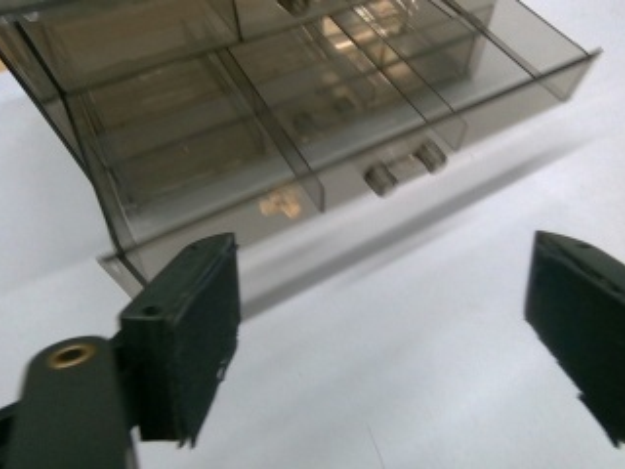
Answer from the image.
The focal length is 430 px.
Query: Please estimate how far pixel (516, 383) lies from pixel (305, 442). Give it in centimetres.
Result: 8.8 cm
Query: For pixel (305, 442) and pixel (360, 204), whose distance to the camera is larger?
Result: pixel (360, 204)
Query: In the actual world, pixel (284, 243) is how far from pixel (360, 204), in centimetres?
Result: 4.5 cm
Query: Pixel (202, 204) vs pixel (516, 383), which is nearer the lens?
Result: pixel (516, 383)
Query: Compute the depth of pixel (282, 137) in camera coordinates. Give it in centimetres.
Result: 23.3 cm
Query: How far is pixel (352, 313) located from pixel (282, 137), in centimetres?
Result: 10.5 cm
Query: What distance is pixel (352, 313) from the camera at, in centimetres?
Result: 18.9 cm
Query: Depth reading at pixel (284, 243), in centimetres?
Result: 21.1 cm
